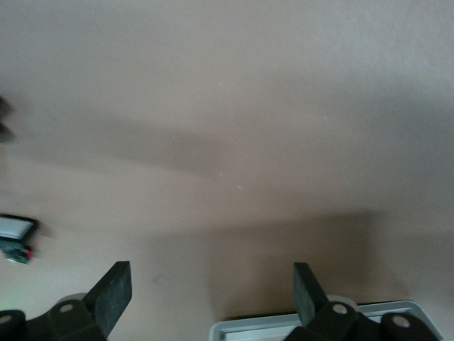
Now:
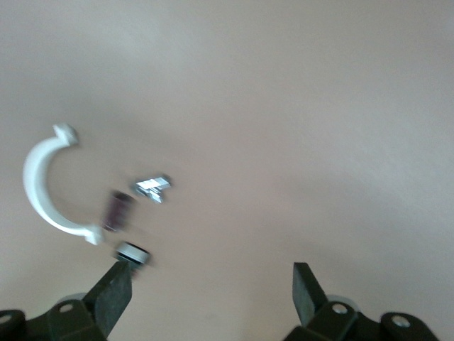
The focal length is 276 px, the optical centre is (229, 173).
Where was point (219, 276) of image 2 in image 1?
[145, 228]
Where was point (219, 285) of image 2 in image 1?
[150, 239]
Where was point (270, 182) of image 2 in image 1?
[163, 57]
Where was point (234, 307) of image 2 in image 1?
[183, 262]
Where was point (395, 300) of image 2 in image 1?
[412, 202]
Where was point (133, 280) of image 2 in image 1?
[34, 259]
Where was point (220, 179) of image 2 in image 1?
[78, 75]
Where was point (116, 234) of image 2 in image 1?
out of view
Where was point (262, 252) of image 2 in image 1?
[192, 180]
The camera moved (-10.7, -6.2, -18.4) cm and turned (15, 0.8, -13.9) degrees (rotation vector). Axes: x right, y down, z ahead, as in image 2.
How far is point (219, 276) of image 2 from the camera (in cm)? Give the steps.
Match in image 1: (145, 228)
Lens distortion: small
Corrected for the turn = (145, 228) rotated by (-15, -0.8, 13.9) degrees = (113, 284)
Shift in x = 113 - 219 = -106 px
Pixels from centre = 113 - 229 = -116 px
Depth = (focal length * move right - pixels from centre * move ahead) / shift = (276 * (-10.7) - (-116) * (-18.4)) / (-106) = (-2953.2 - 2134.4) / (-106) = -5087.6 / (-106) = 48.0 cm
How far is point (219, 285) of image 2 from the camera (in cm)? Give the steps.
Match in image 1: (150, 239)
Lens distortion: small
Corrected for the turn = (150, 239) rotated by (-15, -0.8, 13.9) degrees = (114, 297)
Shift in x = 114 - 219 = -105 px
Pixels from centre = 114 - 229 = -115 px
Depth = (focal length * move right - pixels from centre * move ahead) / shift = (276 * (-10.7) - (-115) * (-18.4)) / (-105) = (-2953.2 - 2116) / (-105) = -5069.2 / (-105) = 48.3 cm
